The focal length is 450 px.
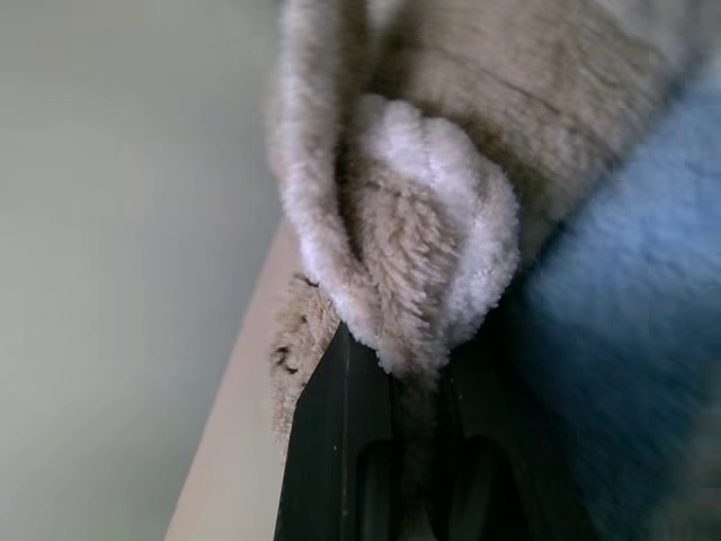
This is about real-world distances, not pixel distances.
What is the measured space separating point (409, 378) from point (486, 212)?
2.7 cm

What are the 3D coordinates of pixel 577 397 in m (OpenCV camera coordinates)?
(0.035, 0.020, 0.068)

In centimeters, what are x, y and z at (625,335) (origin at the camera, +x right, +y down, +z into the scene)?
(4.2, 1.0, 6.8)

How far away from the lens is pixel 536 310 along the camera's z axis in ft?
0.24

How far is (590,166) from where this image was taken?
71 millimetres

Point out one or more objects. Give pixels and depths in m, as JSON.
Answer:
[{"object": "towel", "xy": [427, 225], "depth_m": 0.064}]

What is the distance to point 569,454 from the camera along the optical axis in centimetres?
6.4

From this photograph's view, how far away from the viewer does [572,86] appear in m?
0.07

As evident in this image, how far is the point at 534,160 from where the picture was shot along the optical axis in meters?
0.07

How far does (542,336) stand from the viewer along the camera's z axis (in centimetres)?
7.1

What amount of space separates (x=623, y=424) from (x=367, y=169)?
54mm

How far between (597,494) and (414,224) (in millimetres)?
46

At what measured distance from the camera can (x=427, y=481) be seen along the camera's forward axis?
2.59 inches

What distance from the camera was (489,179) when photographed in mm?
65

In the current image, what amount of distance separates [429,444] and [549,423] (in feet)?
0.06
